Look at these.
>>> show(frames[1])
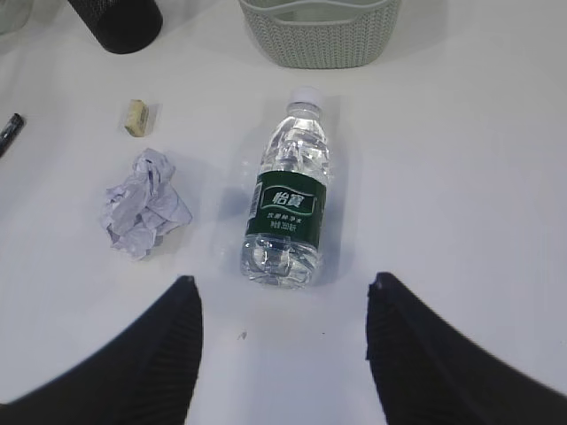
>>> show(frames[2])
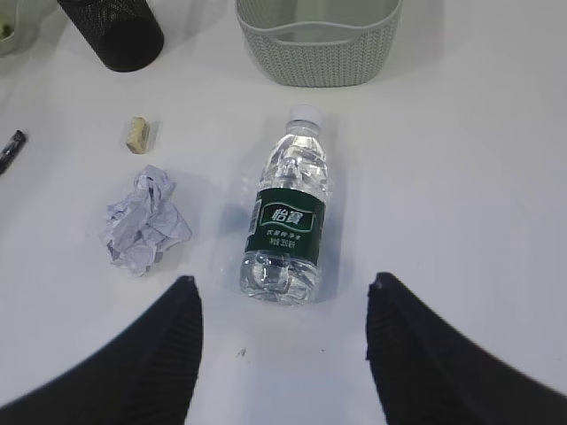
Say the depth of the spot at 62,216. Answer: Looks like 0.443 meters.
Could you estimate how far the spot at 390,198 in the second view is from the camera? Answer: I'd estimate 0.394 meters.
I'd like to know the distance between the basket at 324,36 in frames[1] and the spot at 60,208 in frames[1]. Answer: That's roughly 0.304 meters.
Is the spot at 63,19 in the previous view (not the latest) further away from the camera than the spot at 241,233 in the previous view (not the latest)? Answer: yes
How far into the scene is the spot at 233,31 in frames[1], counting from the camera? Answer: Looks like 0.490 meters.
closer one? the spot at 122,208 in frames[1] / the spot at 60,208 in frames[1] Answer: The spot at 122,208 in frames[1] is the nearer one.
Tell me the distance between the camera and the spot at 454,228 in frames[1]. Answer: Depth: 0.365 meters.
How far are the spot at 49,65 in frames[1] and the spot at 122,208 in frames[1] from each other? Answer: Best guess: 0.272 meters.
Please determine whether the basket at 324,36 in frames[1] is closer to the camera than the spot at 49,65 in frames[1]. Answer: yes
